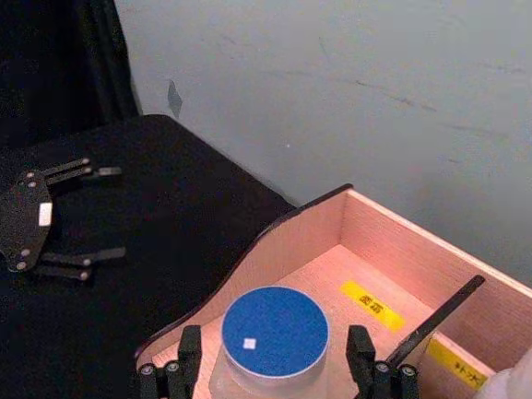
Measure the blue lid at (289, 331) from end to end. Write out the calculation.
Actual size ≈ 4.9 cm
Edges: (221, 331), (327, 331)
Size in pixels = 327 - 221 = 106 px
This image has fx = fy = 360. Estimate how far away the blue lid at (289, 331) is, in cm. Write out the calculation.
Distance = focal length × actual size / size in pixels = 360 × 4.9 / 106 = 16.6 cm
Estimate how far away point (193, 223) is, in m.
0.469
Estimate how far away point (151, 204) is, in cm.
50.8
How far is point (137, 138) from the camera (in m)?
0.672
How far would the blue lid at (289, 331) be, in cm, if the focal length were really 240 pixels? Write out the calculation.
Distance = focal length × actual size / size in pixels = 240 × 4.9 / 106 = 11.1 cm
